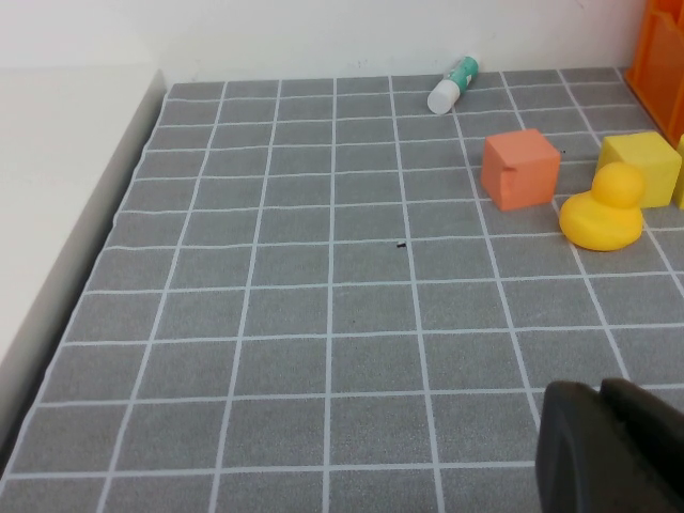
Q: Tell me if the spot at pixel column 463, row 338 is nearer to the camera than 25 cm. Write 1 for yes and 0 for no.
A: 0
